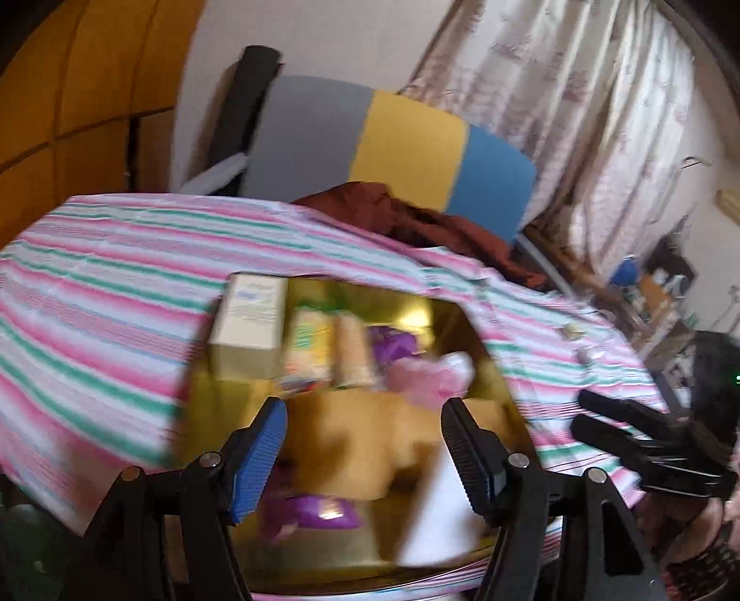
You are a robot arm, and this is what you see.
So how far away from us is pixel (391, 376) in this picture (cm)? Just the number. 24.8
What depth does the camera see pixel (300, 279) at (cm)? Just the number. 29.3
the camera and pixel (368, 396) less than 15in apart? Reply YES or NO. YES
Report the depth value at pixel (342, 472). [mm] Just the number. 136
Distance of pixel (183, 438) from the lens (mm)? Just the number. 136
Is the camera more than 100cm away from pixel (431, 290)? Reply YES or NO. NO
